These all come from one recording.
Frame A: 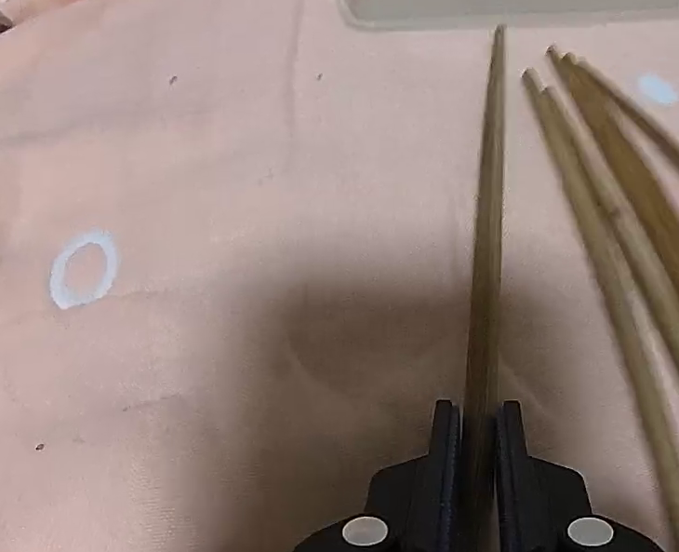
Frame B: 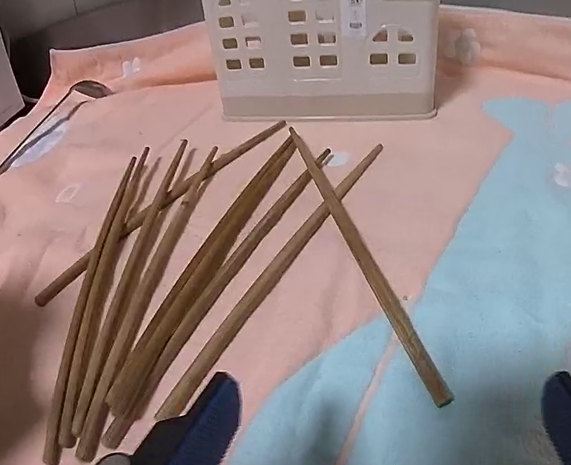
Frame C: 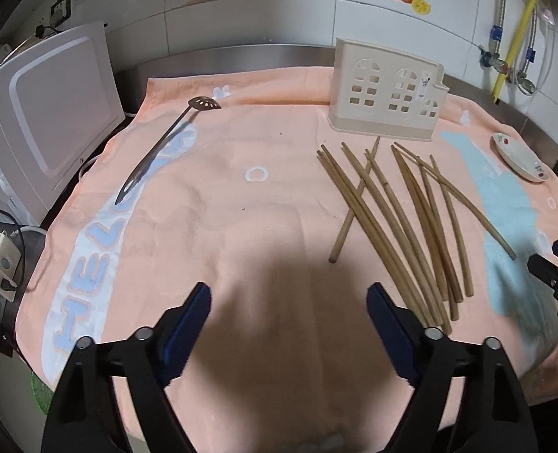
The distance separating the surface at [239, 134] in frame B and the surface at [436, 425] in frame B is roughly 285 mm.
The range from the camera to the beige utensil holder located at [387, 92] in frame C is 271 mm.
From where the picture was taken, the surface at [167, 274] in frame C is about 176 mm away.
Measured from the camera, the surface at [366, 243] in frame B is 239 mm away.
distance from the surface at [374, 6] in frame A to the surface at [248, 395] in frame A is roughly 181 mm
